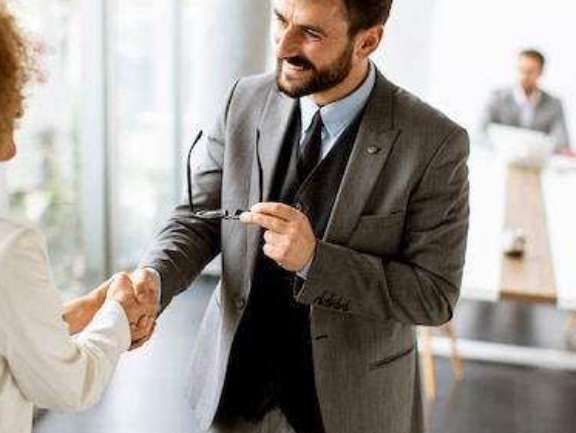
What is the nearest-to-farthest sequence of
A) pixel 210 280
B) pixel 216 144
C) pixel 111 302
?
pixel 111 302 → pixel 216 144 → pixel 210 280

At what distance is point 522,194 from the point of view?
203 inches

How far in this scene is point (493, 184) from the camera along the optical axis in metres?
5.32

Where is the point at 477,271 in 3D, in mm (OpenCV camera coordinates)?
(749, 216, 3732)

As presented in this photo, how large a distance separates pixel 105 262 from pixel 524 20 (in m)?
4.12

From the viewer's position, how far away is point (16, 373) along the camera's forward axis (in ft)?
5.03

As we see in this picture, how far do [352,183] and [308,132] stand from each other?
0.18 metres

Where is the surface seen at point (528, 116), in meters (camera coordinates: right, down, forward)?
(1.64, -0.68, 6.39)

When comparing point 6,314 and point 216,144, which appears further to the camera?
point 216,144

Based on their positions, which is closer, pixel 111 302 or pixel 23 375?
pixel 23 375

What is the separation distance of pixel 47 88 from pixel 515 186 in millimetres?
2579

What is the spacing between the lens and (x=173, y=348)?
4.91 m

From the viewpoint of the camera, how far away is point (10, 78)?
1496mm

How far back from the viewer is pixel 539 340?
17.3 feet

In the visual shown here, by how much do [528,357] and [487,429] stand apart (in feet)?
2.64

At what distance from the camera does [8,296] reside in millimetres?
1443

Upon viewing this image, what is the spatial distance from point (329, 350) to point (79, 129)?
3260 millimetres

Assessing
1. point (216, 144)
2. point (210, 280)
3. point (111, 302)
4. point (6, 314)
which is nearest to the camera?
point (6, 314)

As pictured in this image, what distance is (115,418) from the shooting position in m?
4.20

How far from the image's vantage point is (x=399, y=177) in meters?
2.00

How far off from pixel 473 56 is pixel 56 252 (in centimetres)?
417

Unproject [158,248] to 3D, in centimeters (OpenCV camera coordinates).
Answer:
(-28, 7, 212)
